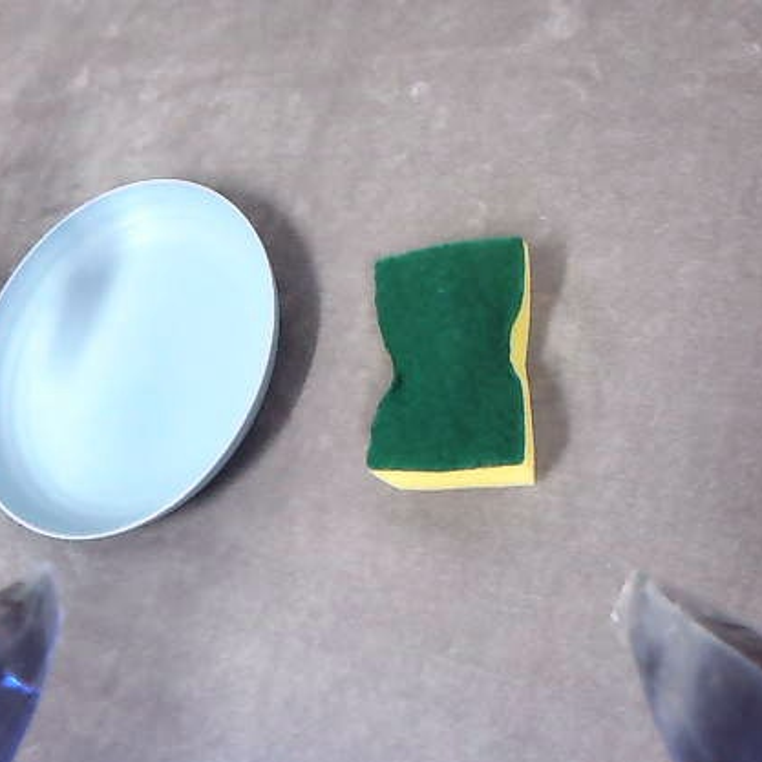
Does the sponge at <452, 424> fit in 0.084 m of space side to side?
Yes.

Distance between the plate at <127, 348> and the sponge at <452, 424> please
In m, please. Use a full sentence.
In the real scene, the plate at <127, 348> and the sponge at <452, 424> are separated by 0.215 m, point to point.

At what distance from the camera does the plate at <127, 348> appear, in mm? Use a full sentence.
In camera coordinates, the plate at <127, 348> has a depth of 462 mm.

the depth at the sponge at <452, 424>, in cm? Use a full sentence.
From the lens, the sponge at <452, 424> is about 33.2 cm away.

